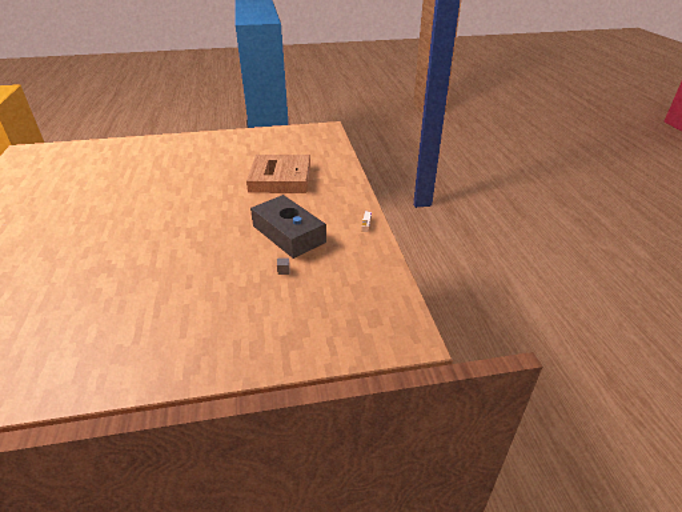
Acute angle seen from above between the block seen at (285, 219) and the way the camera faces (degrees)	40°
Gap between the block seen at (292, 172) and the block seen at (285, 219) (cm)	8.4 cm
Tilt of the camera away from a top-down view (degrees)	52°
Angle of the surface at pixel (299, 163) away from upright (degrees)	90°
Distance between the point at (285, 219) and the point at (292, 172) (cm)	22.3 cm
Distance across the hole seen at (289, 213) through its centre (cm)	4.1 cm
